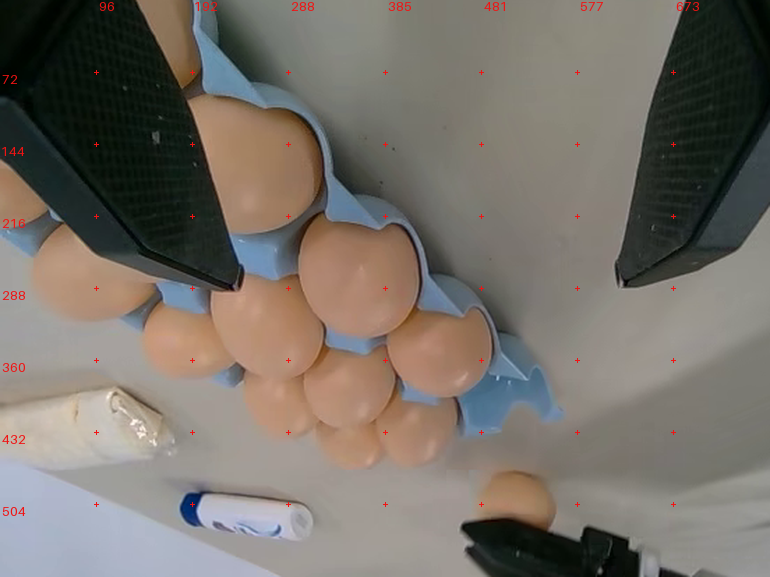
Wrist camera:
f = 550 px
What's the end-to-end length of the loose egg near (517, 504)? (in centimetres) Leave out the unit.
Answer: 4.9
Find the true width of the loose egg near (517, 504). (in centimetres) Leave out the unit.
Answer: 3.0
